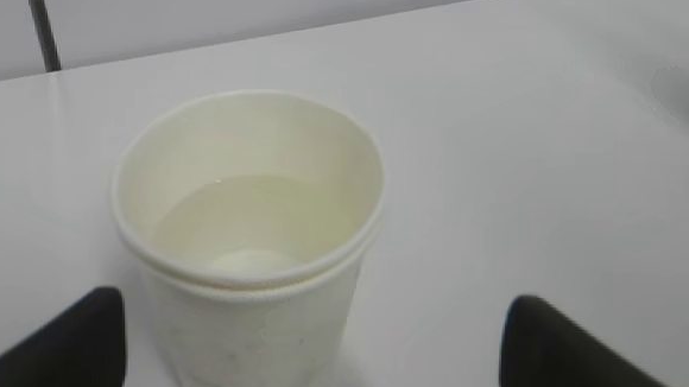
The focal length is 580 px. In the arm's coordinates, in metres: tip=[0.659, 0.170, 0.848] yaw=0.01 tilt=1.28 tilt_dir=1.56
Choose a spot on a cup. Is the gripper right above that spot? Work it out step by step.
Cup: at (311, 316)
Spot straight below the gripper: below the image
Offset right in the image: about -0.001 m
Offset up in the image: about 0.011 m
Image right, in the arm's axes = (cos(yaw), sin(yaw)) = (cos(0.01), sin(0.01)) = (1.000, 0.010)
Image up, in the arm's axes = (-sin(yaw), cos(yaw)) = (-0.010, 1.000)
Move = offset right * image right + offset up * image up = -0.001 * (1.000, 0.010) + 0.011 * (-0.010, 1.000) = (-0.001, 0.011) m
Goal = tip + move = (0.659, 0.170) + (-0.001, 0.011) = (0.658, 0.181) m
Length of the move = sqrt((-0.001)^2 + 0.011^2) = 0.011 m
Lined up (within 0.02 m)? 0.011 < 0.02, so yes
